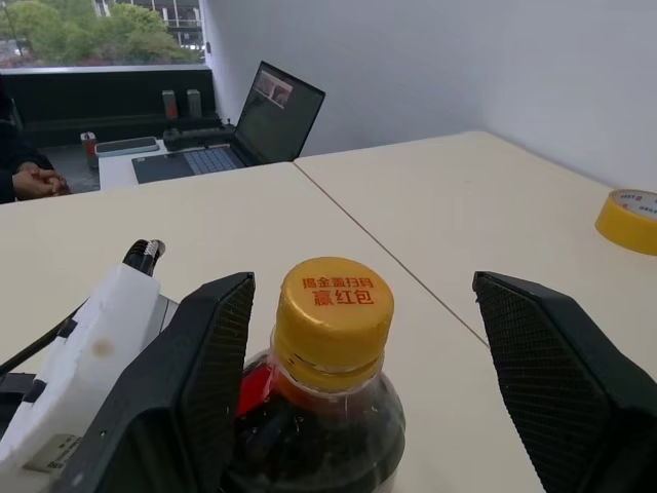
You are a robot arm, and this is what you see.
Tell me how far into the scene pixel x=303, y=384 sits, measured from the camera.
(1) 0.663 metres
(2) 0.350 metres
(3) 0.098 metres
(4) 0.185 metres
3

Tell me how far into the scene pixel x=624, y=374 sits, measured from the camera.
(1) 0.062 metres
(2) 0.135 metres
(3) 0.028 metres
1

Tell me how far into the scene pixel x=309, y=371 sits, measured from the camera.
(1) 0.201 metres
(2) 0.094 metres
2

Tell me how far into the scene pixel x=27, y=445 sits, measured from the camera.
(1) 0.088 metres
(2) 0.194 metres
1

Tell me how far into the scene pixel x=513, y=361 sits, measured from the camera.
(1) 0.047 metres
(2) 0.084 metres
2

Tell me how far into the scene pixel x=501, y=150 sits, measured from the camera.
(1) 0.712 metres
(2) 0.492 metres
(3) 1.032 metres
1

